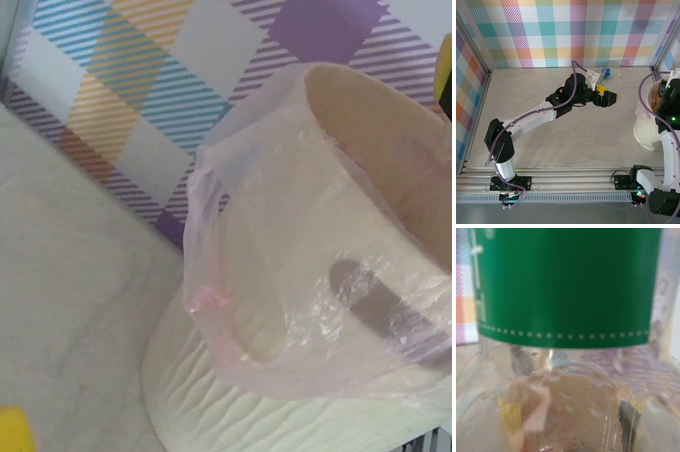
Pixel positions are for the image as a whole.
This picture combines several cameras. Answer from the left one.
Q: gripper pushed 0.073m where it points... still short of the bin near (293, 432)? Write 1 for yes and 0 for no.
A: 1
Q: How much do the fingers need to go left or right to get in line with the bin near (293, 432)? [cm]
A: Looks like 1.3cm right.
